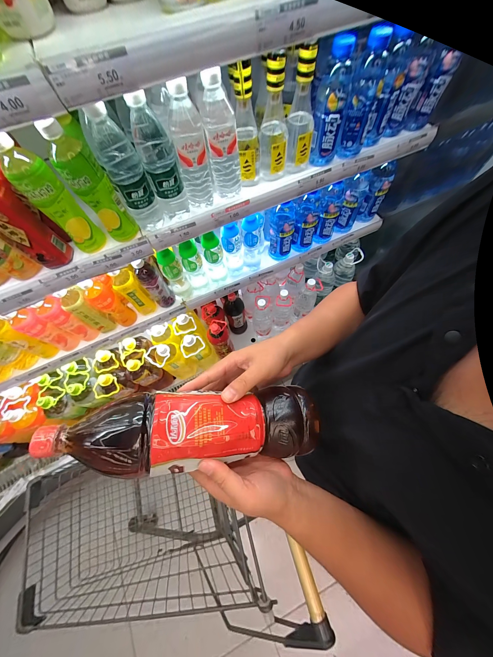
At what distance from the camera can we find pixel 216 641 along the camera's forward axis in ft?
3.632

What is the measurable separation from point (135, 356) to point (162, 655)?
1.465m

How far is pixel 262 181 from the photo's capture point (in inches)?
22.83

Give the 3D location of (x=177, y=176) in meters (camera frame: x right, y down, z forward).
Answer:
(-0.144, -0.316, 0.465)

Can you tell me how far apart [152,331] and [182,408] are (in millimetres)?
694

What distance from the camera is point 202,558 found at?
75.8 centimetres

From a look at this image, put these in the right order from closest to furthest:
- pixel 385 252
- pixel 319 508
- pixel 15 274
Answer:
pixel 319 508
pixel 15 274
pixel 385 252

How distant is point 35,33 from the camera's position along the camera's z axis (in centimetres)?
28.6

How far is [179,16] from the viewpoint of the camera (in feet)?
0.956

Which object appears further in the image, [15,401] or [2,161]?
[15,401]

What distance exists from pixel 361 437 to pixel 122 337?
2.582 ft

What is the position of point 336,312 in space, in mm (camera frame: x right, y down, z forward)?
(152, -26, 381)

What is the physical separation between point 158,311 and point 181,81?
1.944 ft

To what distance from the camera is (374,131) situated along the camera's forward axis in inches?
22.64

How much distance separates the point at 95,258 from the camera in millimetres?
507

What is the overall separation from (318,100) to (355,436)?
2.264 feet

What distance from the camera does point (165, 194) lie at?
18.52 inches

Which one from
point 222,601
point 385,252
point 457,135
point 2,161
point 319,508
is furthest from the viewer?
point 385,252

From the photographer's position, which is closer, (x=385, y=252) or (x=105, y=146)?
(x=105, y=146)

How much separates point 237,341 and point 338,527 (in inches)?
35.88

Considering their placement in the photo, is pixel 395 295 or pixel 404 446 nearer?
pixel 404 446

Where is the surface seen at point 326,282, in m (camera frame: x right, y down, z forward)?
(0.364, -0.212, 1.031)

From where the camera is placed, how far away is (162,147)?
41.3 centimetres
